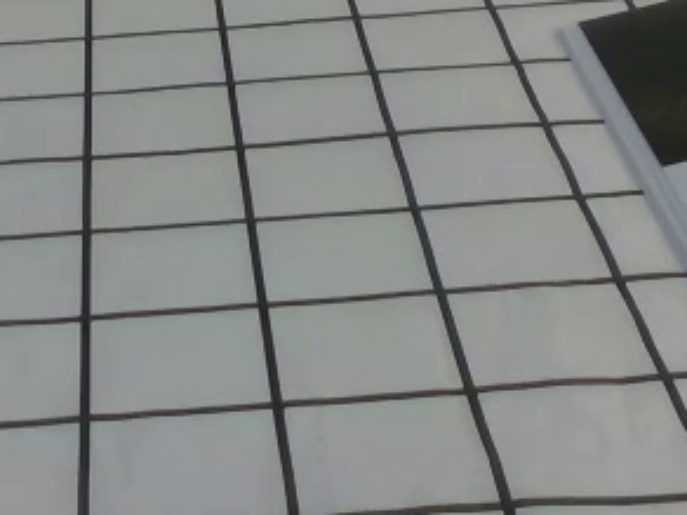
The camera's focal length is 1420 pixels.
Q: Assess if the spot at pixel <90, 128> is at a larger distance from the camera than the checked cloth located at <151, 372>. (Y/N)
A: Y
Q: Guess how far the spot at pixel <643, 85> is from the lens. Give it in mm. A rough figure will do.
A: 428
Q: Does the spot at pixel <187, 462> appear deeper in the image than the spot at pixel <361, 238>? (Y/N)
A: N
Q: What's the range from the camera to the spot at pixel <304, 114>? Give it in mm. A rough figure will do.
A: 411
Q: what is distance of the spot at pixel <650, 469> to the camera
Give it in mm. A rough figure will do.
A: 320
